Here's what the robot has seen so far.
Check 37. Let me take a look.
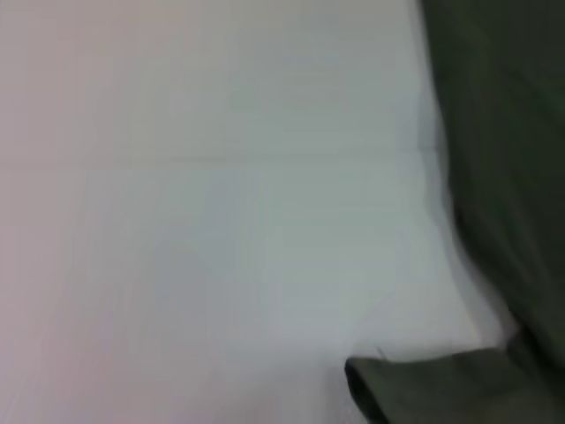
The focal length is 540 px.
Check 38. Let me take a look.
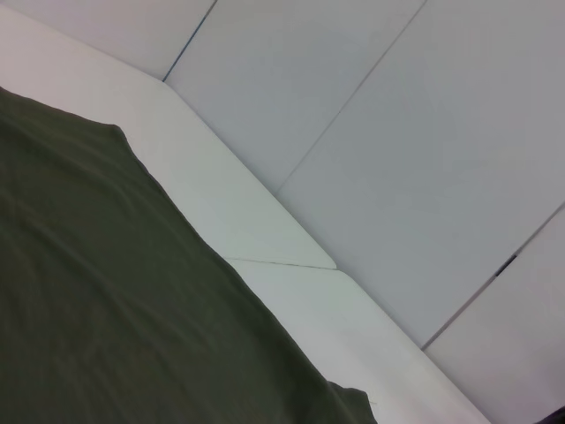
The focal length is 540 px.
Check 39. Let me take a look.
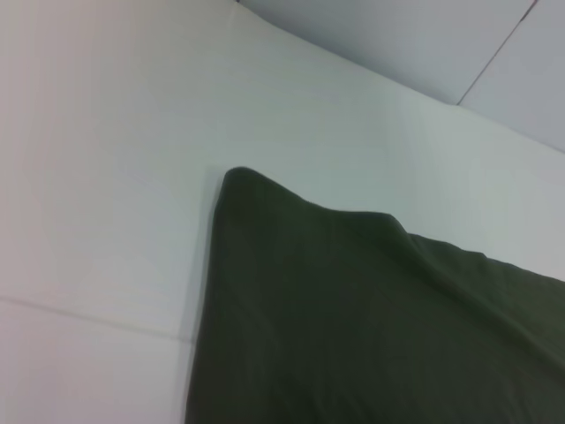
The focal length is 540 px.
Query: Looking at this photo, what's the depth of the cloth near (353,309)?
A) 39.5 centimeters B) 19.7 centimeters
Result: A) 39.5 centimeters
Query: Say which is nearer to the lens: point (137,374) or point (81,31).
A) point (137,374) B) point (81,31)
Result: A) point (137,374)
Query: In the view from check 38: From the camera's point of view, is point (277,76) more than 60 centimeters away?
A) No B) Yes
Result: B) Yes
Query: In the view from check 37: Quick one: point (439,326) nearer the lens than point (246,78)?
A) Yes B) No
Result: A) Yes
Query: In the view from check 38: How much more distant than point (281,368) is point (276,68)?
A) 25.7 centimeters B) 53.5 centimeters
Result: B) 53.5 centimeters
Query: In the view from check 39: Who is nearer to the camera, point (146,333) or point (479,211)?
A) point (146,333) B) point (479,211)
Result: A) point (146,333)
